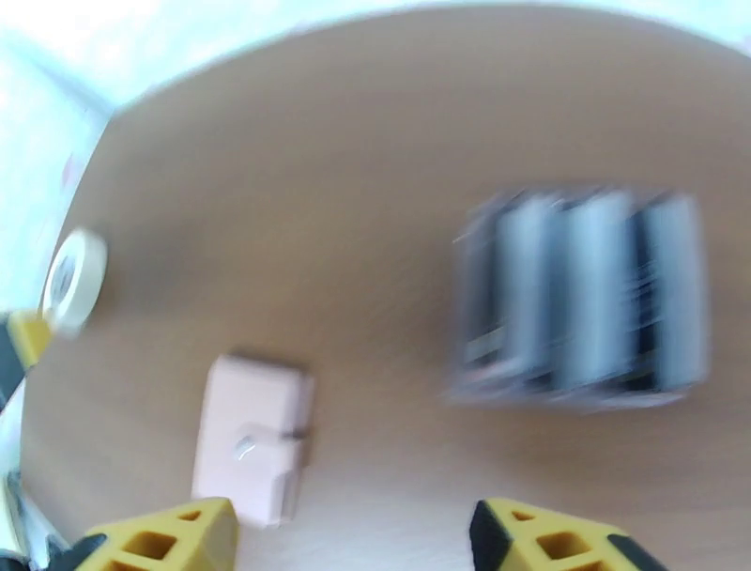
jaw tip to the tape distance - 446 millimetres
